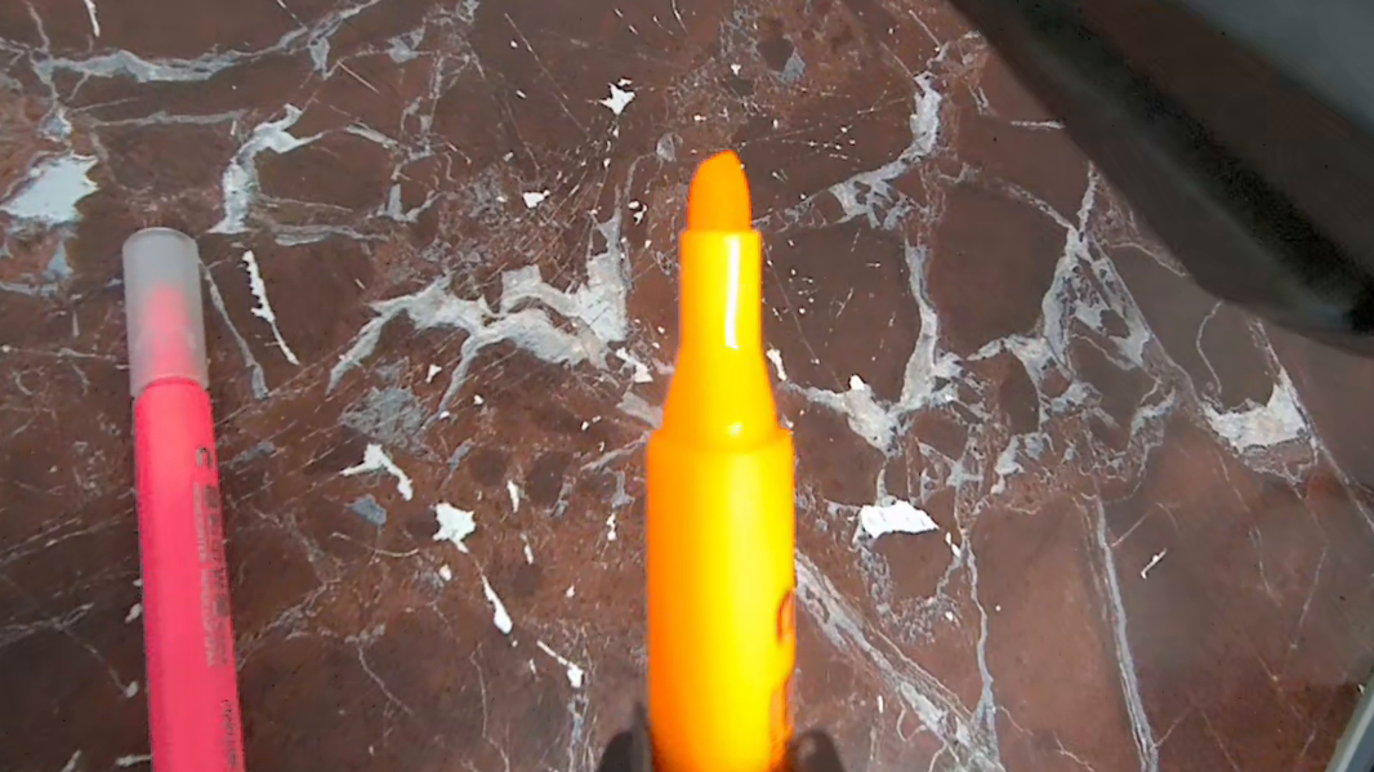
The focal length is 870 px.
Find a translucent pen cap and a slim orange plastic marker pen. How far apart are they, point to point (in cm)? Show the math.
Translucent pen cap: pixel (159, 258), depth ≈ 20.7 cm
Slim orange plastic marker pen: pixel (718, 451), depth ≈ 8.2 cm
Gap in the image plane ≈ 13.6 cm
Depth gap = 20.7 - 8.2 = 12.5 cm
Distance = sqrt(gap in the image plane^2 + depth gap^2) = sqrt(13.6^2 + 12.5^2) = 18.5 cm
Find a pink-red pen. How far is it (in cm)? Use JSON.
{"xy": [193, 688], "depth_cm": 17.4}
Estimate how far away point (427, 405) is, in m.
0.228
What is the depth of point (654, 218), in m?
0.281
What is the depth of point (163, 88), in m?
0.235
